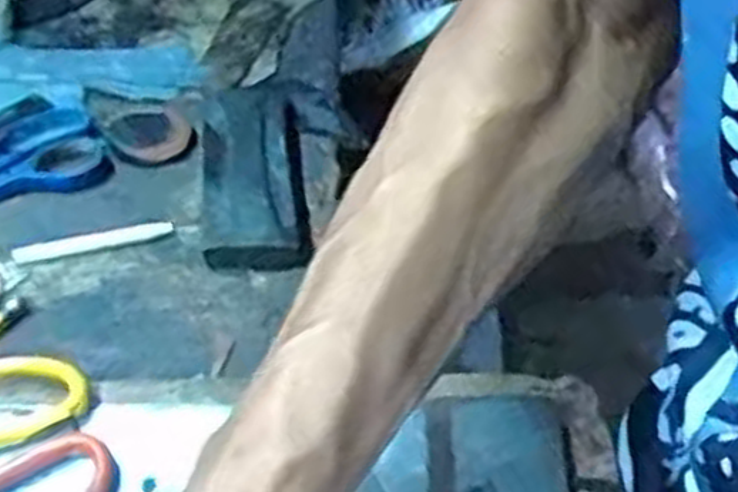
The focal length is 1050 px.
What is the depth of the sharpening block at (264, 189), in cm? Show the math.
Opposite edges: (244, 88), (259, 271)
Actual size ~ 10.8 cm
Apparent size = sqrt((259 - 244)**2 + (271 - 88)**2) = 184 px
Distance from the camera = focal length * actual size / apparent size = 1050 * 10.8 / 184 = 61.6 cm
